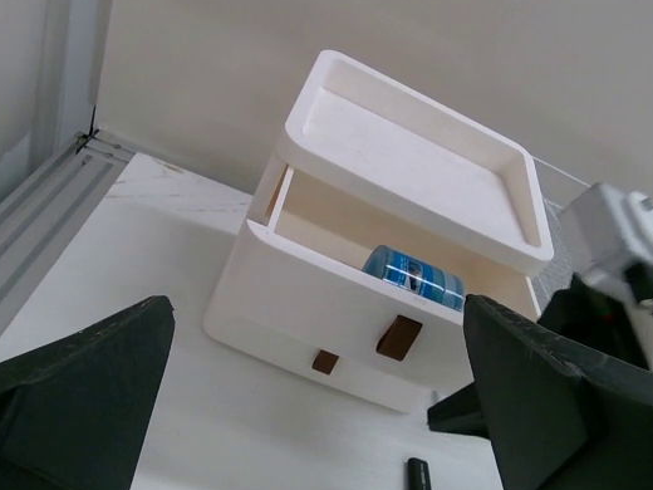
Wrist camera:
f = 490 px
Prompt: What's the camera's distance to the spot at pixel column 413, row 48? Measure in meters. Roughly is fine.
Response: 0.66m.

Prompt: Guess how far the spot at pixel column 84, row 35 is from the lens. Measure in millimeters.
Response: 724mm.

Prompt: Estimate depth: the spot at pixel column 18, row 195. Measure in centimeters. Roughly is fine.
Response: 60cm.

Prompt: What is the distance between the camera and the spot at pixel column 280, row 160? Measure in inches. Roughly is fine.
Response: 16in.

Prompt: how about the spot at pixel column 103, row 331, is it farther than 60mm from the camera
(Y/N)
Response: Y.

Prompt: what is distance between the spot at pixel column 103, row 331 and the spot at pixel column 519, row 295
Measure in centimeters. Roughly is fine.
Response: 39cm.

